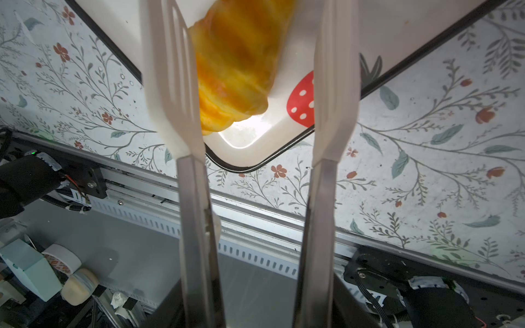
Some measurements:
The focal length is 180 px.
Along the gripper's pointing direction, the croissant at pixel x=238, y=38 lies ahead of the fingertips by 7.7 cm.
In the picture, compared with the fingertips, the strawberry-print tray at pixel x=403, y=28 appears higher.
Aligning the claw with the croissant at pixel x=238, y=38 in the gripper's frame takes 1.3 cm left and 10.0 cm up.
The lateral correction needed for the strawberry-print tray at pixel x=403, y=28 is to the right.
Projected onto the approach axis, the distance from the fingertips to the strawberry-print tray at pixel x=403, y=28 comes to 9.5 cm.
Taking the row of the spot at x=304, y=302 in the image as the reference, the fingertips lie above it.
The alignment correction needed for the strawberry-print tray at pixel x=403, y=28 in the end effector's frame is 10.5 cm right and 10.7 cm up.
